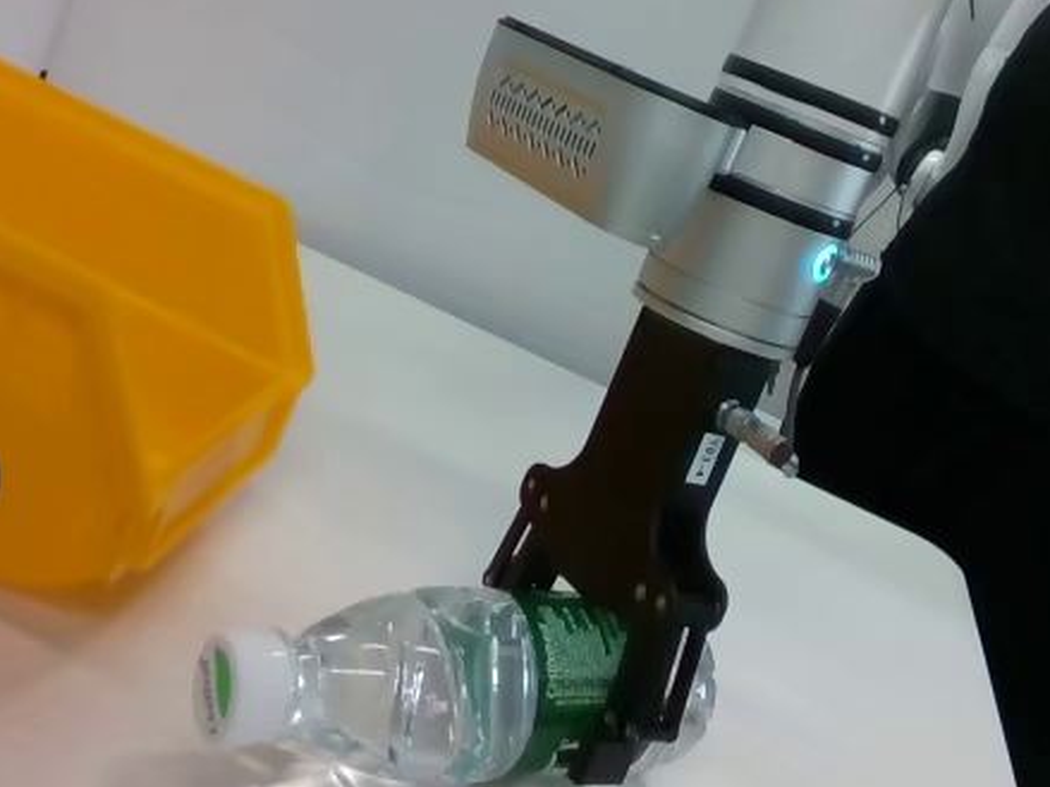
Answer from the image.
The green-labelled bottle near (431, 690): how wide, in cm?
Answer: 5.6 cm
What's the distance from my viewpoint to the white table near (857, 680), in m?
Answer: 0.647 m
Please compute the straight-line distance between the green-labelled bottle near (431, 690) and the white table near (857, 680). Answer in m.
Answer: 0.273 m
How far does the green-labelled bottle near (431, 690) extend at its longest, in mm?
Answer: 130 mm
